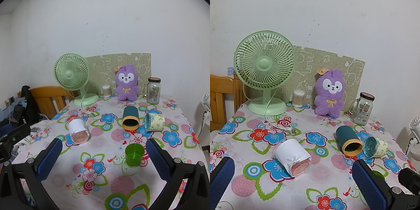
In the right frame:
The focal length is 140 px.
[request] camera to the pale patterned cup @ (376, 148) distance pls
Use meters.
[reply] Around 0.401 m.
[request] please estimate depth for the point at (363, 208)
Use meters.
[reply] Around 0.243 m.
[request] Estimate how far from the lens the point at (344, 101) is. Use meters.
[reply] Around 0.749 m.
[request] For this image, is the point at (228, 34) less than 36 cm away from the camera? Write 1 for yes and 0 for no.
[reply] 0
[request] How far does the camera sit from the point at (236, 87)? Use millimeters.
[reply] Around 609 mm.
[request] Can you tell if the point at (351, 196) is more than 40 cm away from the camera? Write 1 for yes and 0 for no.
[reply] 0
